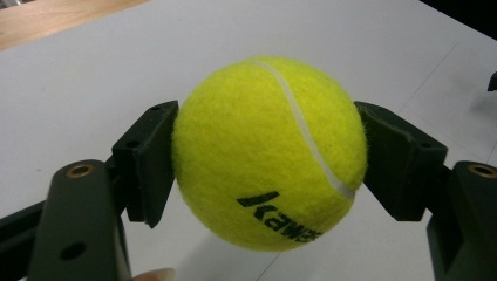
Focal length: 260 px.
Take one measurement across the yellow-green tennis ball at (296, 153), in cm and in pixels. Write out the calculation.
True span ≈ 6.7 cm
Edge pixels: (172, 153), (366, 153)
Span in the image = 366 − 172 = 194 px
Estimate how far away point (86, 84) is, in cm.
23.1
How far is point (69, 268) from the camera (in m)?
0.047
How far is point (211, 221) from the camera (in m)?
0.087
